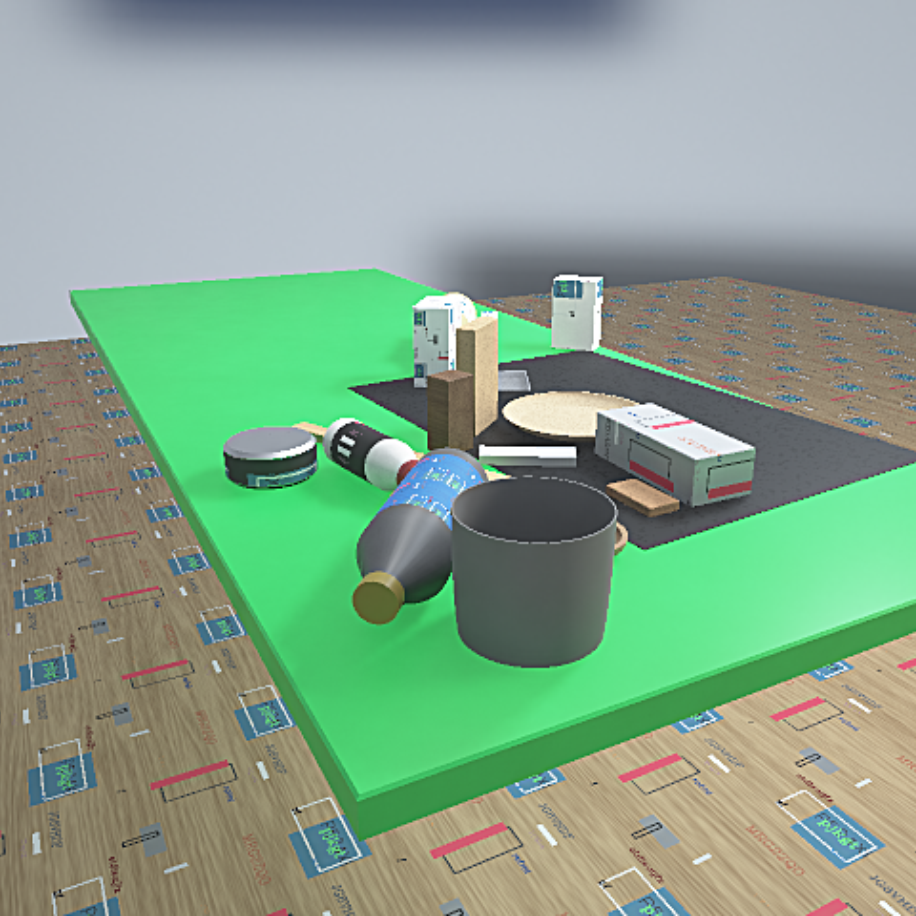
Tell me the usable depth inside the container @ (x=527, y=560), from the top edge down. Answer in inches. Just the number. 3.2
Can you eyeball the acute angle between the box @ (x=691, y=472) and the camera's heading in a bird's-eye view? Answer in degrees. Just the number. 25
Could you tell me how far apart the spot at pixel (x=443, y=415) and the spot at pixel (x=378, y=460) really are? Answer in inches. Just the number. 4.6
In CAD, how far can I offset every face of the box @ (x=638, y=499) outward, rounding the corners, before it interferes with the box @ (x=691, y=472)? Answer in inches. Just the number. 0.5
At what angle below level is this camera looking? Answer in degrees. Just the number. 20
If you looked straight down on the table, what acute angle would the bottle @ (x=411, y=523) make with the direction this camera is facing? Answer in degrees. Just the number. 13
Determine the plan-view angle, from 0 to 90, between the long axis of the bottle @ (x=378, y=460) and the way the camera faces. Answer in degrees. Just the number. 37
